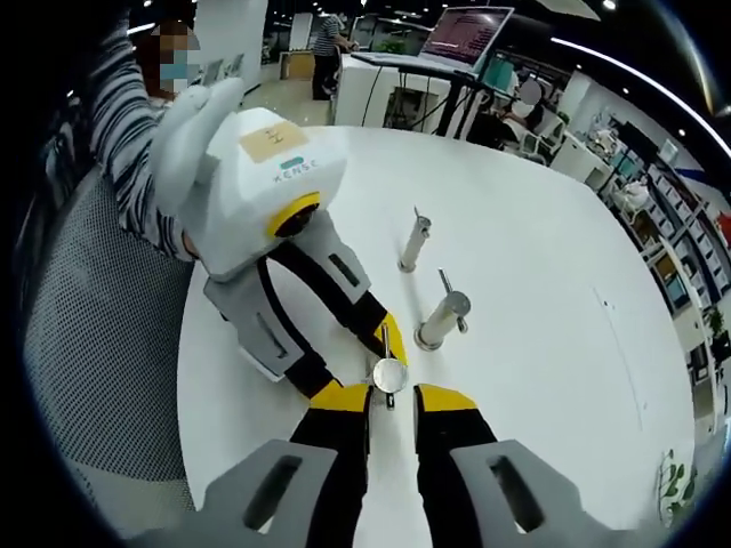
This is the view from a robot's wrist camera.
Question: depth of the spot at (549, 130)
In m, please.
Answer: around 2.096m

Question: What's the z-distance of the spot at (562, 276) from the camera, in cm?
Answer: around 29.2cm

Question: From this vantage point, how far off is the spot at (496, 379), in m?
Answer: around 0.192m

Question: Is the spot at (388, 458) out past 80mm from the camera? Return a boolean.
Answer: true

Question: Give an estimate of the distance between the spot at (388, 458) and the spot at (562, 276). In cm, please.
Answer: around 33.8cm

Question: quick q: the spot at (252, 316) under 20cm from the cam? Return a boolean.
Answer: true

